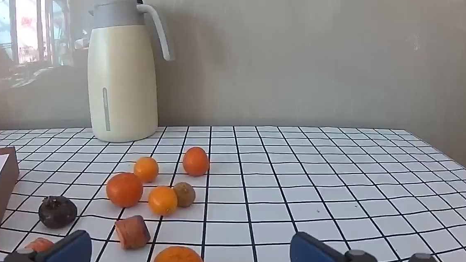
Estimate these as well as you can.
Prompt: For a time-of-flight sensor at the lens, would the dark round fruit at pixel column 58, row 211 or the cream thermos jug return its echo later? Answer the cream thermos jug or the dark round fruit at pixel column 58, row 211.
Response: The cream thermos jug.

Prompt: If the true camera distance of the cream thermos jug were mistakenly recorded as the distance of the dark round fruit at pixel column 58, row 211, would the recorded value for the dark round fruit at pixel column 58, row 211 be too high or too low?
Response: Too high.

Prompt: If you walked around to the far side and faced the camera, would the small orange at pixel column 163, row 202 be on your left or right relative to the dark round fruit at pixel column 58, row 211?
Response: Left.

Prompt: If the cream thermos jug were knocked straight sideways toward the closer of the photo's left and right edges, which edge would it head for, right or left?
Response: Left.

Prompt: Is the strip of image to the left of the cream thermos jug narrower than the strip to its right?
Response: Yes.

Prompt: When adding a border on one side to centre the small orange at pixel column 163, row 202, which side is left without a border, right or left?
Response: Right.

